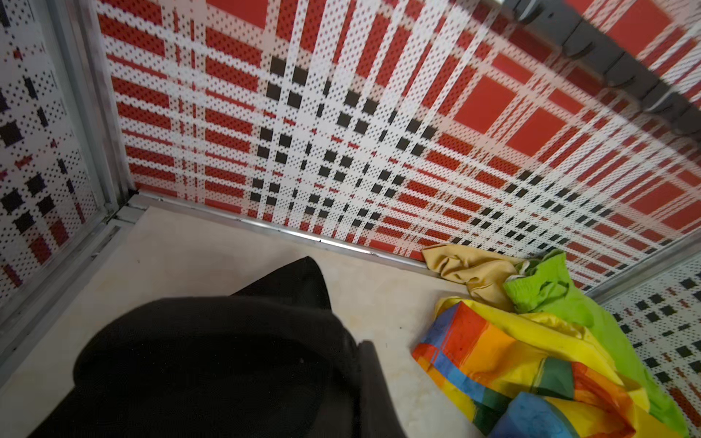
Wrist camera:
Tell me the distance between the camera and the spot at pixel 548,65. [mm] The camera is 349 mm from the spot at pixel 548,65.
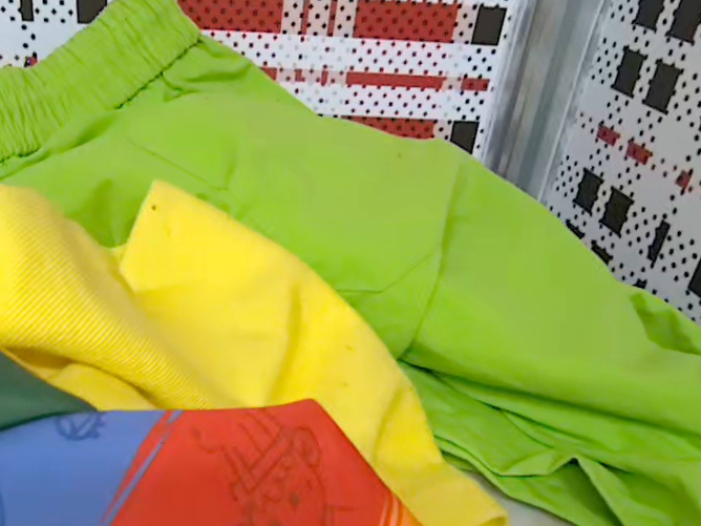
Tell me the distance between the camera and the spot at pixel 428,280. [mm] The camera is 331 mm from the spot at pixel 428,280.
